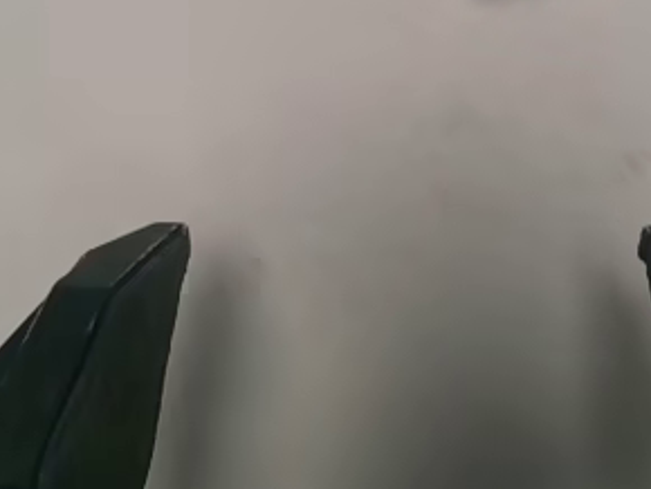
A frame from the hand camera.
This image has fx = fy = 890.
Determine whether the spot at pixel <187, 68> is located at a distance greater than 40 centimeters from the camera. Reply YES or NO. NO.
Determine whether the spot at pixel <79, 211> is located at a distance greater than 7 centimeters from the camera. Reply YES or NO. YES.
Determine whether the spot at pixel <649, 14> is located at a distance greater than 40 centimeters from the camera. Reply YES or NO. NO.
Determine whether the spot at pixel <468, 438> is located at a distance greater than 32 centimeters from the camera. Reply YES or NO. NO.
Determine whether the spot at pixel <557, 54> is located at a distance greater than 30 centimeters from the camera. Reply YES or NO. NO.
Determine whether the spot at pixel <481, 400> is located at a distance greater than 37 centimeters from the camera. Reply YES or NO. NO.
